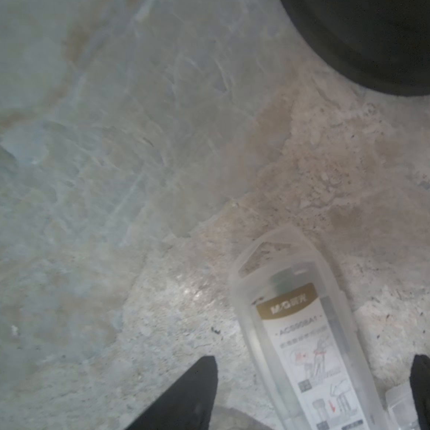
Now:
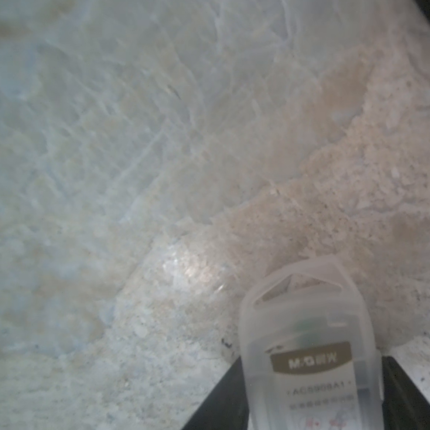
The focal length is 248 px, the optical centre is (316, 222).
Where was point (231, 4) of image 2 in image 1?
[181, 74]
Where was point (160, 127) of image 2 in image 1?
[141, 169]
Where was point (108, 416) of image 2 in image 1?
[128, 407]
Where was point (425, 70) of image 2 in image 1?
[332, 98]
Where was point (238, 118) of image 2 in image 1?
[198, 154]
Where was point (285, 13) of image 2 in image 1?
[222, 74]
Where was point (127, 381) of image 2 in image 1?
[140, 375]
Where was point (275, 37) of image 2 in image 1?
[217, 92]
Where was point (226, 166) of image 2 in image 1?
[194, 190]
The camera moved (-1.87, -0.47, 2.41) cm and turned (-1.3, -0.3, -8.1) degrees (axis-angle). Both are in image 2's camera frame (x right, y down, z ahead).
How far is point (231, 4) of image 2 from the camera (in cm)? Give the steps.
Same point in image 1: (181, 74)
Lens distortion: small, but non-square pixels can throw off triangulation
Depth: about 6.9 cm
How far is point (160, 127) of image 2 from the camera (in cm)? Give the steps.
Same point in image 1: (141, 169)
Lens distortion: small, but non-square pixels can throw off triangulation
Depth: about 7.6 cm
